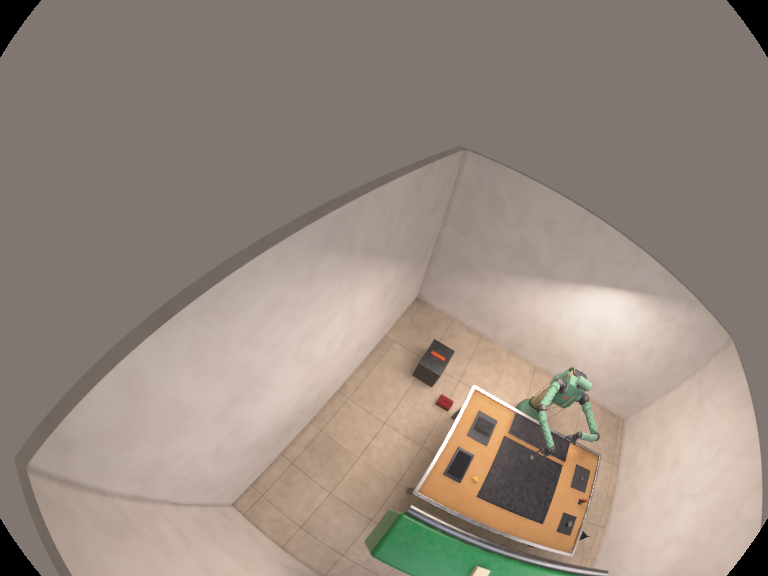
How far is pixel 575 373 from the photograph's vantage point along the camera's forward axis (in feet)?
8.826

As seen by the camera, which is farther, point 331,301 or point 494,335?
point 494,335

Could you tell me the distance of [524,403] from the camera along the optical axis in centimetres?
347.8

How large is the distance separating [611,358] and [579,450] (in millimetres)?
1686

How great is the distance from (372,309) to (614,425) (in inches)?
205.76

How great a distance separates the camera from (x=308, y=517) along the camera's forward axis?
7.478ft

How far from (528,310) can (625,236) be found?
187.7cm

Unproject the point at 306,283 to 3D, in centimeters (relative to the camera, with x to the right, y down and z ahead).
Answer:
(-47.9, -2.8, 162.1)

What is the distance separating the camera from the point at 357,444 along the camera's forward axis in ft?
10.009

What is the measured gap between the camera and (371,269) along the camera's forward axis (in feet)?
7.948

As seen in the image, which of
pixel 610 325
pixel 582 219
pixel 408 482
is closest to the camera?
pixel 582 219

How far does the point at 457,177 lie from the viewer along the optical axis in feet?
10.744

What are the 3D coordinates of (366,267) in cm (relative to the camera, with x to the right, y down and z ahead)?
(-15.0, -17.5, 230.3)

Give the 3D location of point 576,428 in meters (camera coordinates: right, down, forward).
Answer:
(3.333, 2.432, 3.390)

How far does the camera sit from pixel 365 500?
254.6cm

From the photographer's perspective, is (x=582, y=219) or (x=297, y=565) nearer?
(x=297, y=565)

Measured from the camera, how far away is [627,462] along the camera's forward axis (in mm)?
2658

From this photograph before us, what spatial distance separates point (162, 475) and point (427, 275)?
4391 millimetres

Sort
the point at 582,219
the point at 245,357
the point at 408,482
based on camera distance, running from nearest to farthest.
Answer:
1. the point at 245,357
2. the point at 582,219
3. the point at 408,482

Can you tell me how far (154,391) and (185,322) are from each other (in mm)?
396

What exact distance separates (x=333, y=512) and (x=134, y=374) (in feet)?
9.403

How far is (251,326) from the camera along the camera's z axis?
4.382ft

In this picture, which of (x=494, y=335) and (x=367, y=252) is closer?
(x=367, y=252)
